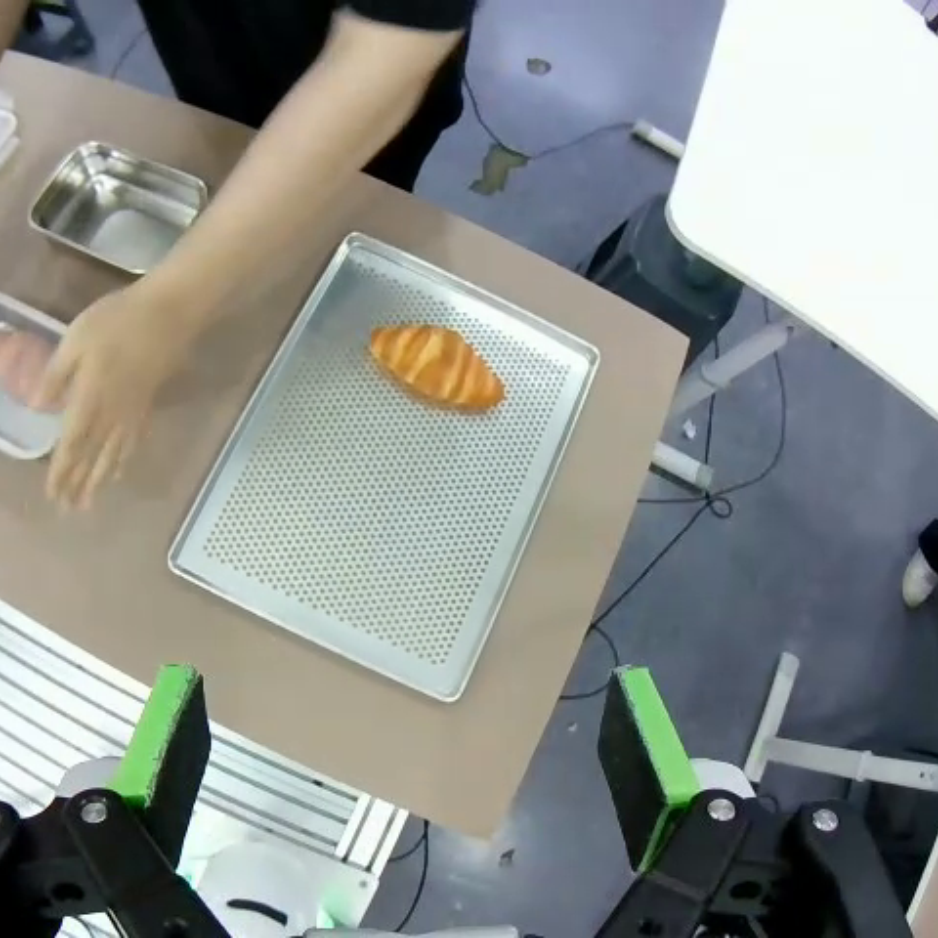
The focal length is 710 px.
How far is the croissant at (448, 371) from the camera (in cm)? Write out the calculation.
Real span ≈ 13.2 cm
Opposite edges: (386, 326), (494, 404)
Apparent span = √((494 - 386)² + (404 - 326)²) = 133 px
Depth = focal length × real span / apparent span = 710 × 13.2 / 133 = 70.5 cm
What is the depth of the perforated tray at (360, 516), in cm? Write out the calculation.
Real span ≈ 40.4 cm
Opposite edges: (308, 637), (477, 289)
Apparent span = √((477 - 308)² + (637 - 289)²) = 387 px
Depth = focal length × real span / apparent span = 710 × 40.4 / 387 = 74.1 cm
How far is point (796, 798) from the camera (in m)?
1.57
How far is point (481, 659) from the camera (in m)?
0.67
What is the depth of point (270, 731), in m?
0.63
